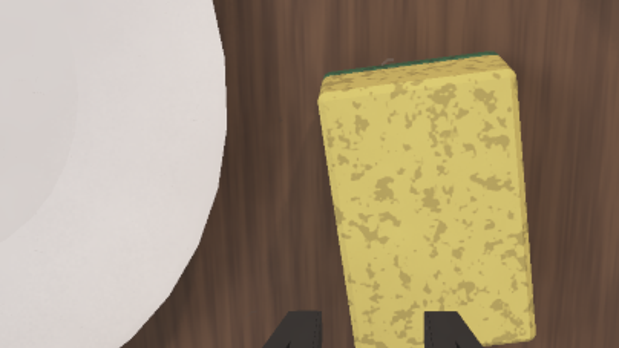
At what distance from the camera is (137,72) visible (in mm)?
251

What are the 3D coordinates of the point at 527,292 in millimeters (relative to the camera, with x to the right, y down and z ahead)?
(67, 36, 242)

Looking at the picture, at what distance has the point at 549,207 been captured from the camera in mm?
268

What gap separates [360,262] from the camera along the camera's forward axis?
0.242 metres

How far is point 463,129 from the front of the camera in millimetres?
227

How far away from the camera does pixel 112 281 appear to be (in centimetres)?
26.9

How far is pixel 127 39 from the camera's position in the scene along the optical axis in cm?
24.8

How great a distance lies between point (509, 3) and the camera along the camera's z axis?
247 mm

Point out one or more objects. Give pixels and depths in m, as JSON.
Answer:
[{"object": "sponge", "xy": [429, 200], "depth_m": 0.235}]

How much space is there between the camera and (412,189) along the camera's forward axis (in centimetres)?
23.4

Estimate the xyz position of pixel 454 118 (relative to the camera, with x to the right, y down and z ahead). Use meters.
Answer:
(0.041, -0.016, 0.226)
